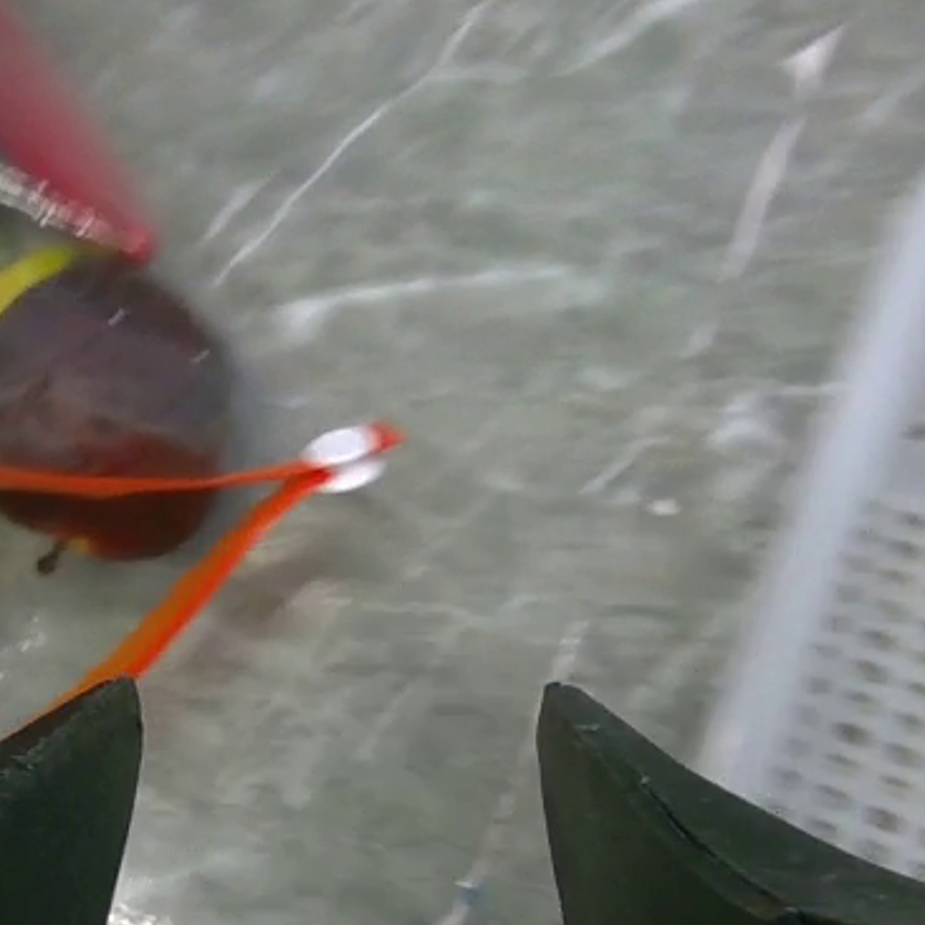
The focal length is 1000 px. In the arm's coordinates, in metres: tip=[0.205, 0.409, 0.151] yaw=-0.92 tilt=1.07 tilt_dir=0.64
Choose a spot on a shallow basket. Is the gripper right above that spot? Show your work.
Shallow basket: at (921, 706)
Going straight down, the gripper lands at: (350, 743)
Error right in the picture ≈ 0.163 m
Error up in the picture ≈ 0.011 m
Picture right, in the arm's axes = (cos(yaw), sin(yaw)) = (cos(-0.92), sin(-0.92)) = (0.606, -0.796)
Picture up, in the arm's axes = (-sin(yaw), cos(yaw)) = (0.796, 0.606)
Move = error right · picture right + error up · picture up = 0.163 · (0.606, -0.796) + 0.011 · (0.796, 0.606) = (0.108, -0.123) m
Goal = tip + move = (0.205, 0.409) + (0.108, -0.123) = (0.313, 0.286) m
Distance to move = √(0.108² + (-0.123)²) = 0.164 m
Lined up (within 0.02 m)? 0.164 ≥ 0.02, so no
